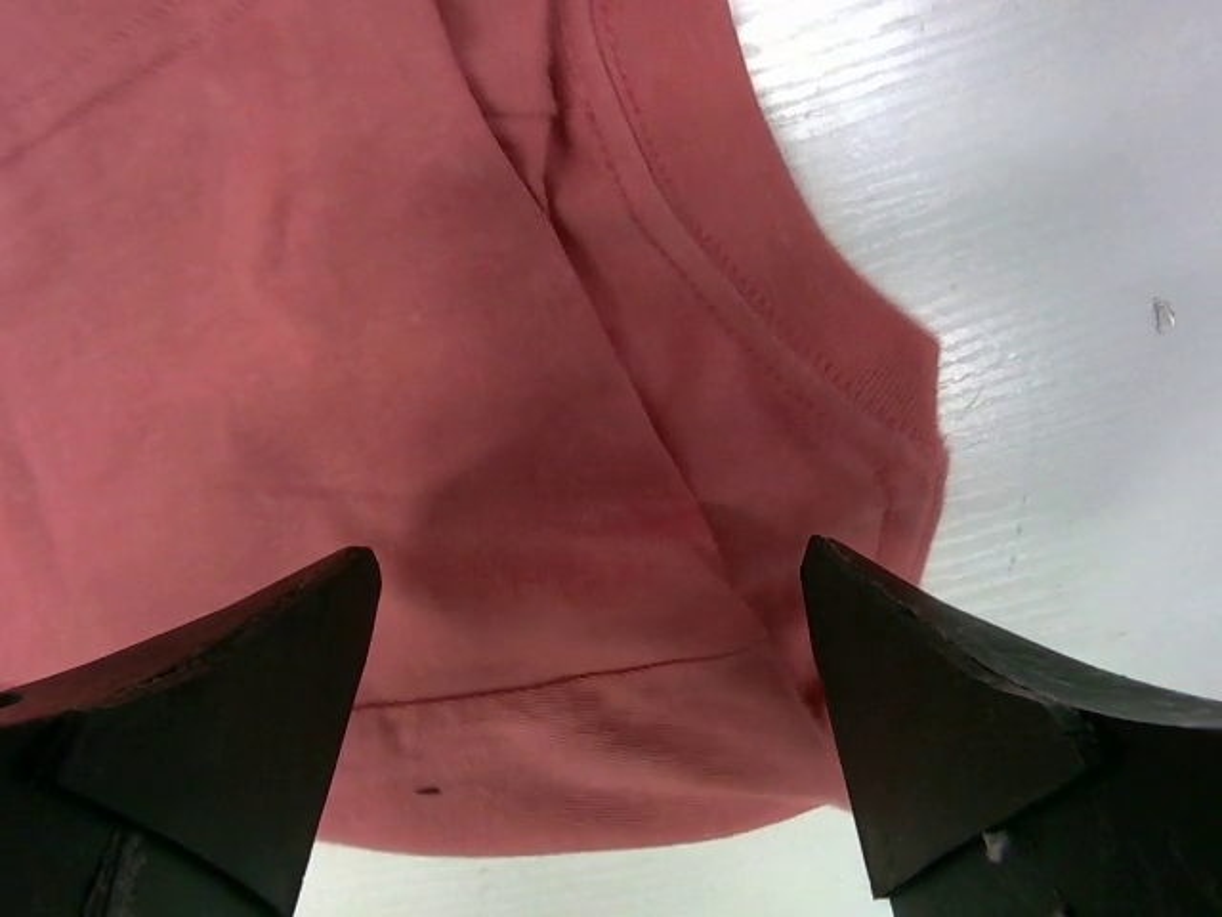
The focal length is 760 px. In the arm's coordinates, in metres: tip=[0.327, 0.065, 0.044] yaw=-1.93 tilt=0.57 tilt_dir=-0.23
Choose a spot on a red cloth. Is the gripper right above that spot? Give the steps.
Red cloth: at (464, 287)
Going straight down, the gripper lands at: (595, 535)
Gap right in the picture ≈ -0.024 m
Gap up in the picture ≈ 0.052 m
Picture right, in the arm's axes = (cos(yaw), sin(yaw)) = (cos(-1.93), sin(-1.93)) = (-0.352, -0.936)
Picture up, in the arm's axes = (-sin(yaw), cos(yaw)) = (0.936, -0.352)
Move = gap right × picture right + gap up × picture up = -0.024 × (-0.352, -0.936) + 0.052 × (0.936, -0.352) = (0.057, 0.004) m
Goal = tip + move = (0.327, 0.065) + (0.057, 0.004) = (0.384, 0.069) m
Length of the move = √(0.057² + 0.004²) = 0.057 m
Lined up (within 0.02 m)? 0.057 ≥ 0.02, so no
